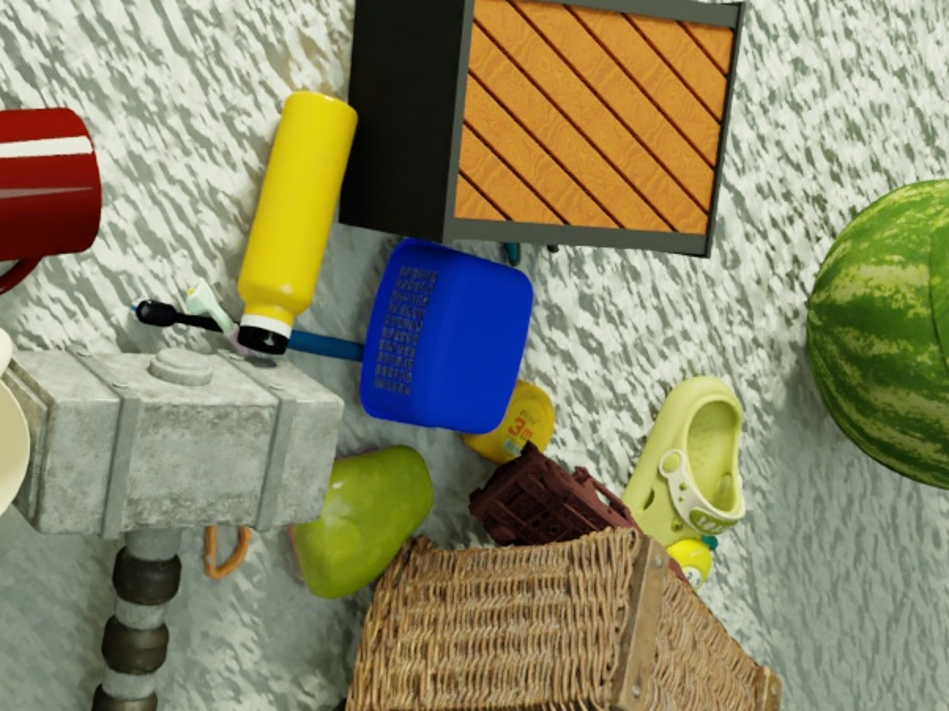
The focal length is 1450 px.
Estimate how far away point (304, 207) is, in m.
0.797
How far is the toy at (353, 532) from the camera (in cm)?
90.9
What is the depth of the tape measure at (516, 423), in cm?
96.7
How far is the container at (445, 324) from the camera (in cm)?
89.8
